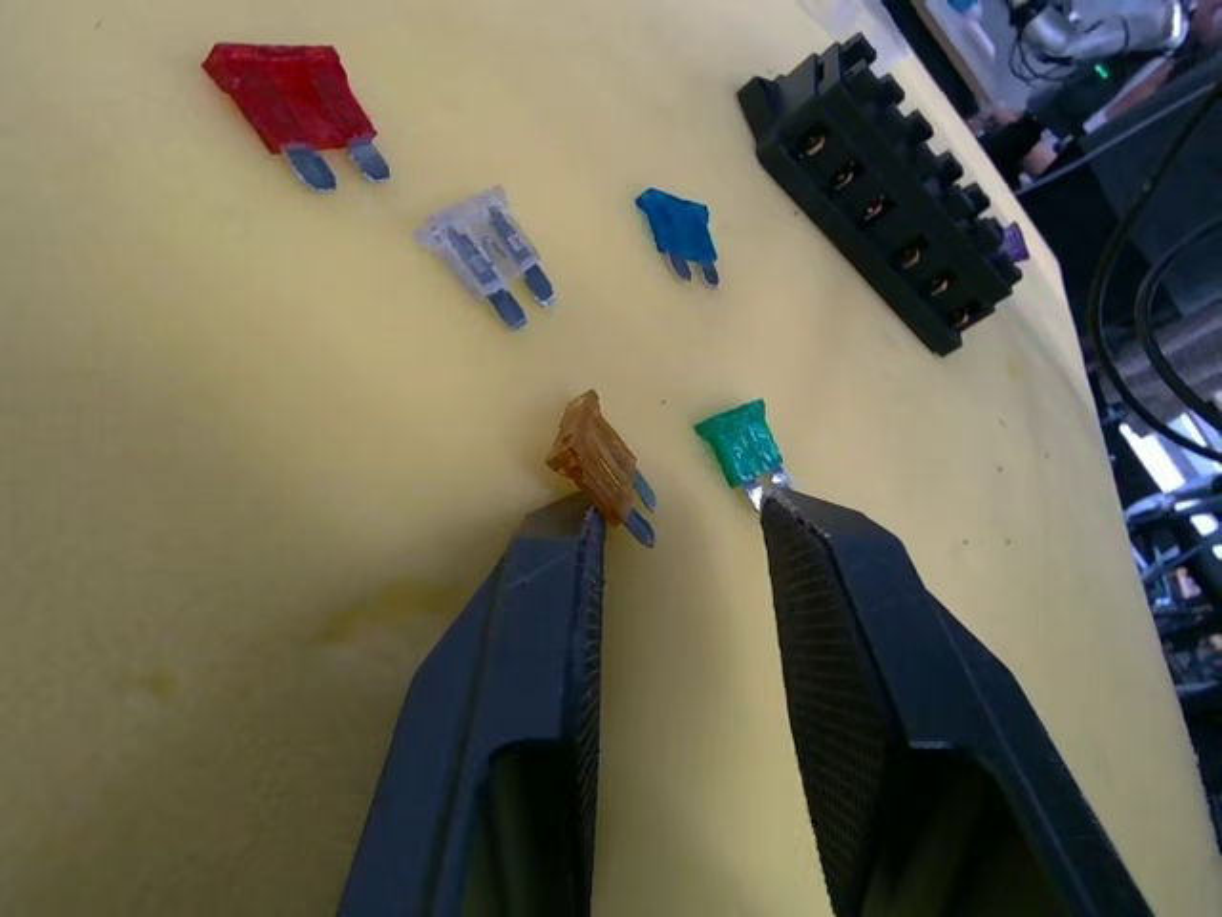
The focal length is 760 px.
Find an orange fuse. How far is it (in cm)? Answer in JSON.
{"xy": [602, 461], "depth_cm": 10.4}
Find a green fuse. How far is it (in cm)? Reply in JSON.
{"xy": [739, 446], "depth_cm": 13.2}
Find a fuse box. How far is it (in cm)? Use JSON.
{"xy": [883, 188], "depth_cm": 22.1}
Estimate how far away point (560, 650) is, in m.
0.07
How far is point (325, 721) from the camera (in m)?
0.07
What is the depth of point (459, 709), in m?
0.06
